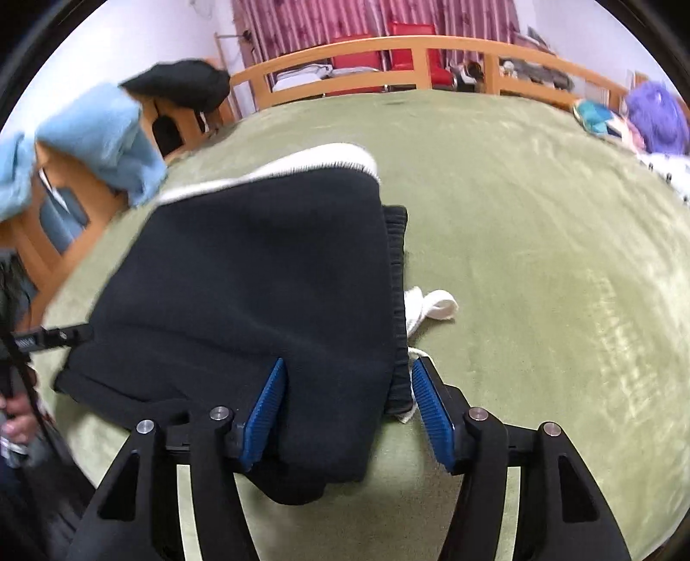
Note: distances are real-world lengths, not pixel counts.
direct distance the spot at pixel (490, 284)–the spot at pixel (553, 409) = 106 mm
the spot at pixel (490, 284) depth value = 185 mm
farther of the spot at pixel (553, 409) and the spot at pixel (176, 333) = the spot at pixel (176, 333)
